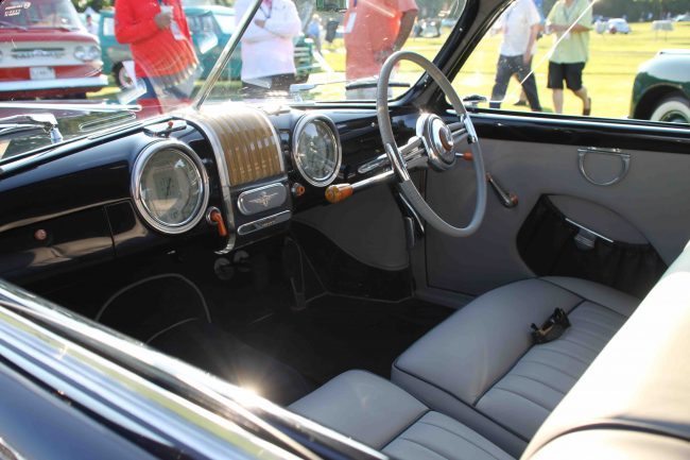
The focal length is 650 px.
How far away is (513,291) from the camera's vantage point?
2.08 m

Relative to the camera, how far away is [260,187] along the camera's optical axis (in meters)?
2.01

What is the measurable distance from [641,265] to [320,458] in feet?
6.33

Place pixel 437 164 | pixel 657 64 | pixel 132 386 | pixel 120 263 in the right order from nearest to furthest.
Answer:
pixel 132 386 < pixel 120 263 < pixel 437 164 < pixel 657 64

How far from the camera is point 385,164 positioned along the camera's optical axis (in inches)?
84.9

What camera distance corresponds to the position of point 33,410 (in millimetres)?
839

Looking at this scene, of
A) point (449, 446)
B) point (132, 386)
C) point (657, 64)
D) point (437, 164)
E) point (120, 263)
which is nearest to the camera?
point (132, 386)

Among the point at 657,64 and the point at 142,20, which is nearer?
the point at 142,20

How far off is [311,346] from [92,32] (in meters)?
1.47

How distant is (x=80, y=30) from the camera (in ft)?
7.71

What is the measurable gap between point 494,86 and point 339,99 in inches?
26.4

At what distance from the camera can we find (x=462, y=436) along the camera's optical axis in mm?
1433

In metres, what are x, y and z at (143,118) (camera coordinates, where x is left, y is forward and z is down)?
(0.61, 1.96, -0.34)

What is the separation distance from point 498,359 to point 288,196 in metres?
0.84

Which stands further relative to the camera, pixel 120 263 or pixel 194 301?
pixel 194 301

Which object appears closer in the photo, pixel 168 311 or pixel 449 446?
pixel 449 446

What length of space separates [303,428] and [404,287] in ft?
7.25

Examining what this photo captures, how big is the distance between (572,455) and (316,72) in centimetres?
194

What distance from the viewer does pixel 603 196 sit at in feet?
7.67

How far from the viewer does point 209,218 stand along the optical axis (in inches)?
74.6

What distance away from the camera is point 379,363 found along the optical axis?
2.54 m

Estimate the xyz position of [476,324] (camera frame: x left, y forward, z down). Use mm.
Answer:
(-375, 1858, 270)

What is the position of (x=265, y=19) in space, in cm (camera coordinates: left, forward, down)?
(26, 216, -70)
